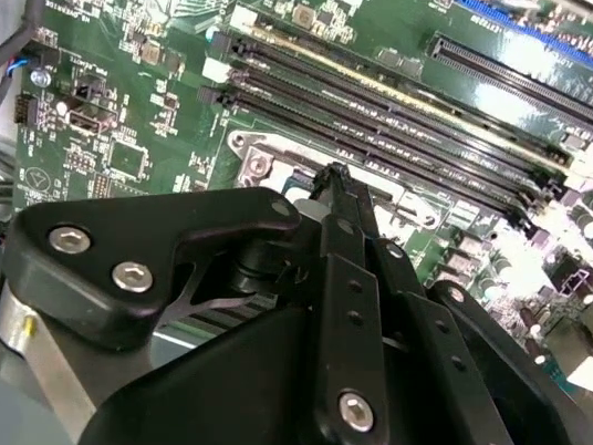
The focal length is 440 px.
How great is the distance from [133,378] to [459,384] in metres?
0.057

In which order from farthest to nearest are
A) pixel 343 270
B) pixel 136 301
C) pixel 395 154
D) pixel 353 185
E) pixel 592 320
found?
pixel 592 320 > pixel 395 154 > pixel 353 185 > pixel 343 270 > pixel 136 301

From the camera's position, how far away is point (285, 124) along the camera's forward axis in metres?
0.187

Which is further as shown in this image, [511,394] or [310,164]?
[310,164]

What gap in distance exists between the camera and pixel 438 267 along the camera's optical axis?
0.700 feet

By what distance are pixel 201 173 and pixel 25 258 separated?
5.47 inches

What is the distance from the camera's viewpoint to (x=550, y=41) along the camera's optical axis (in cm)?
15.8

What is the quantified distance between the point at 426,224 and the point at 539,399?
0.389 feet

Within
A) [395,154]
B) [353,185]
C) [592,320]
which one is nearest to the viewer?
[353,185]

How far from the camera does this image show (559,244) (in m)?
0.204

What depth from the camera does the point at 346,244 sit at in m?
0.114

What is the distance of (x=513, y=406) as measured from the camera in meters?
0.097

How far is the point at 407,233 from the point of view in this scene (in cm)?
20.5

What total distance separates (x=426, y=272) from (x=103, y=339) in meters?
0.175

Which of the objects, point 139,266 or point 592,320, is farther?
point 592,320

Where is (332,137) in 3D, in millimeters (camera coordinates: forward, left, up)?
(188, -15, 36)

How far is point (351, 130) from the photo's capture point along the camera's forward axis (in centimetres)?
18.6

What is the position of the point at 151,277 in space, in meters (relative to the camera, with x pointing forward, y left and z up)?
(0.076, 0.025, -0.009)

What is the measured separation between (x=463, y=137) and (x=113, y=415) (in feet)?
0.553

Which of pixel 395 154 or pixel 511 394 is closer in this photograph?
pixel 511 394

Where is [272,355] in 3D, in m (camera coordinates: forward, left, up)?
(0.078, 0.004, -0.024)

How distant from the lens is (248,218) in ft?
0.345
